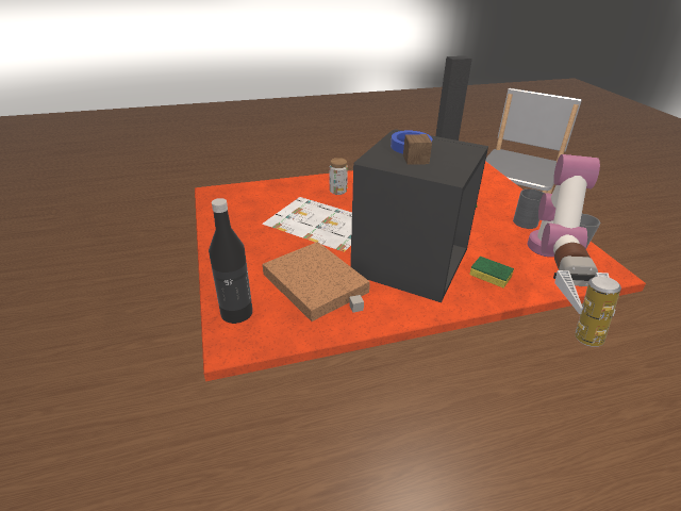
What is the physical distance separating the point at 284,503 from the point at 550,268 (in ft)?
3.849

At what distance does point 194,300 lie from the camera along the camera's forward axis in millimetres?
2435

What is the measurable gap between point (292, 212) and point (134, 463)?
3.639 feet

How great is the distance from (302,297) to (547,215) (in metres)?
0.707

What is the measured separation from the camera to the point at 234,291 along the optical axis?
1013 mm

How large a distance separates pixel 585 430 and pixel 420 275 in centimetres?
124.0

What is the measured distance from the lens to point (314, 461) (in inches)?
67.06

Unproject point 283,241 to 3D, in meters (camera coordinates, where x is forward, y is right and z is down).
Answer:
(1.353, -0.169, -0.044)

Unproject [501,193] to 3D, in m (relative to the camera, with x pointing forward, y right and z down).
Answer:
(1.622, 0.576, -0.224)

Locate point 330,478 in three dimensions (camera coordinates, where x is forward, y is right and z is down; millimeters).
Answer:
(1651, -37, 806)

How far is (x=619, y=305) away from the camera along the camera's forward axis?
244.4 cm

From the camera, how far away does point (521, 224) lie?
4.679 ft

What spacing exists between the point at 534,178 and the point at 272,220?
184.3cm

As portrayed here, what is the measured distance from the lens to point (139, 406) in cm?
189.4

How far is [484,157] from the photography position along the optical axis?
114.3cm

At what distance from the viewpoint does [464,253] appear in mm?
1300

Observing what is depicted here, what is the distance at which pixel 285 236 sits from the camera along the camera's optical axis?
1372 mm

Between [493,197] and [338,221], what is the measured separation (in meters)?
0.570
